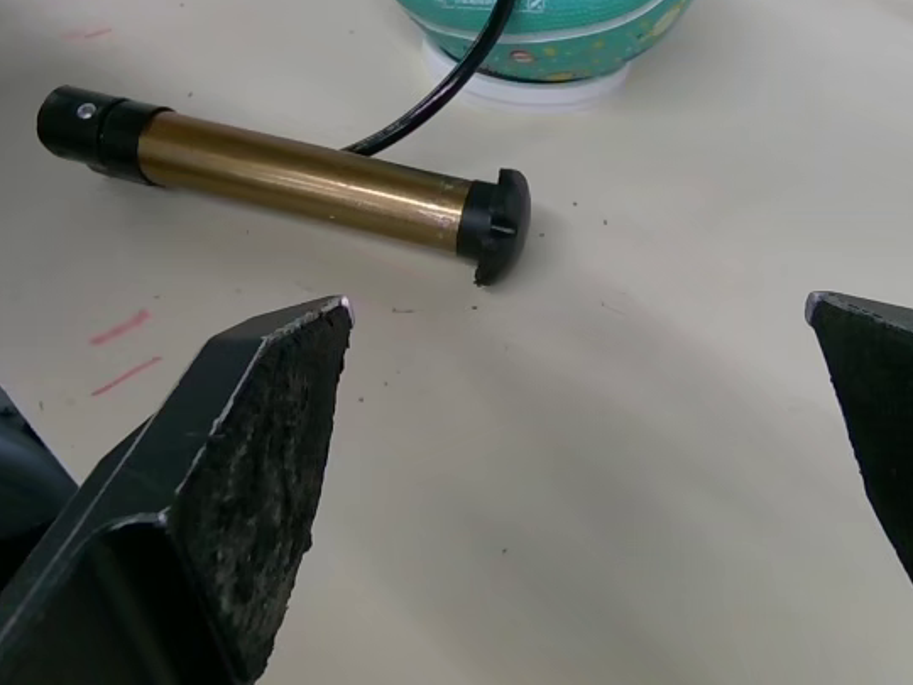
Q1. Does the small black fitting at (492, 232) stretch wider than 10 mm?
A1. Yes.

